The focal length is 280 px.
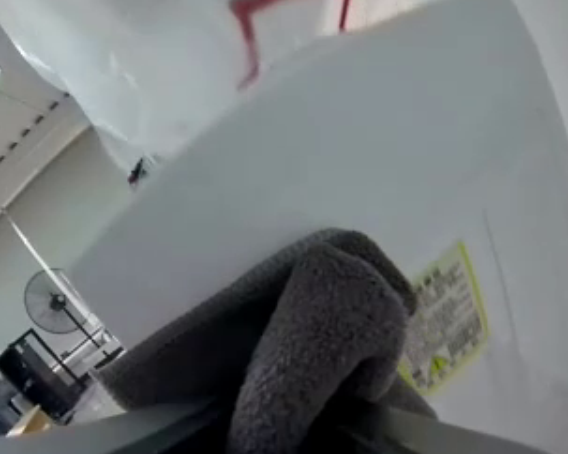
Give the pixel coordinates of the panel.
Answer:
(426,160)

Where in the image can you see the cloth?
(306, 366)

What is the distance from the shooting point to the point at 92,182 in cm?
319.5

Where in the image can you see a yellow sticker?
[441, 312]

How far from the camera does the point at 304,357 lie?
75 mm

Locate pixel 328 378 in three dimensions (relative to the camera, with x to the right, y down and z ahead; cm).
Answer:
(1.3, 4.3, 7.4)

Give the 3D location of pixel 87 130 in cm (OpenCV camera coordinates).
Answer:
(-249.7, -127.3, 311.1)

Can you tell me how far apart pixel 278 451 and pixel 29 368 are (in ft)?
13.452

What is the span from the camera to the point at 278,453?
66 mm

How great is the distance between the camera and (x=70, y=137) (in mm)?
3005

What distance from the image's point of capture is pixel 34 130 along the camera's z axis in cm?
276.0

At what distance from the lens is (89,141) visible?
10.261ft

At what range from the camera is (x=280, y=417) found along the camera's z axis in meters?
0.069

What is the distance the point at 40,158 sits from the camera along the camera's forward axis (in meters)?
2.906
